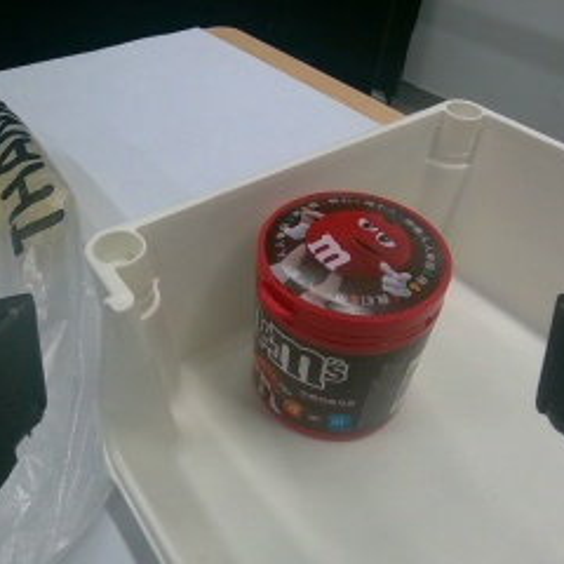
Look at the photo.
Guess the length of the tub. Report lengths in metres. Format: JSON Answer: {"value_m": 0.092}
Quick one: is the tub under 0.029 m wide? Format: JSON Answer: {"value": false}
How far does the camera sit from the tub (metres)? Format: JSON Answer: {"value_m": 0.151}
